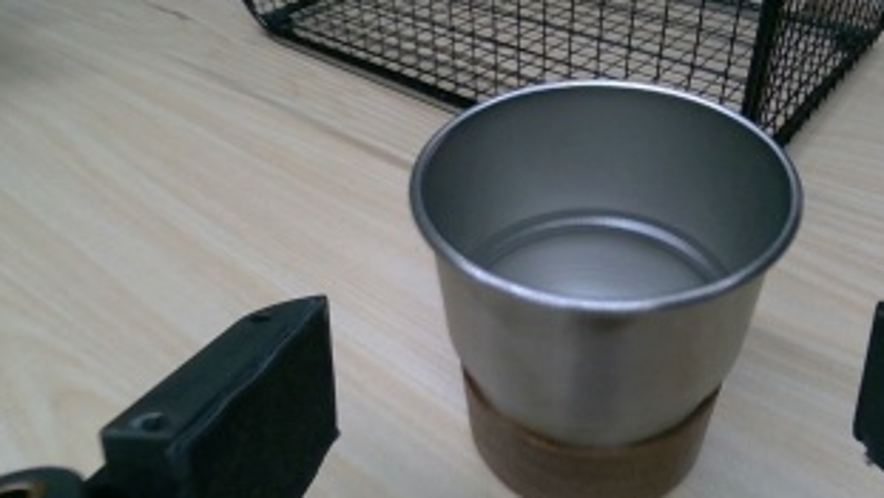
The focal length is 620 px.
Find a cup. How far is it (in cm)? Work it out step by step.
Position in the image: (606, 197)
Edges: (488, 461), (654, 89)
Size in pixels = √((654 − 488)² + (461 − 89)²) = 407 px
Physical size ≈ 10.5 cm
Depth = focal length × physical size ÷ size in pixels = 620 × 10.5 ÷ 407 = 16.0 cm
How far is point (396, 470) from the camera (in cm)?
17.1
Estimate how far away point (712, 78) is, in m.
0.33
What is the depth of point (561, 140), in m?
0.17
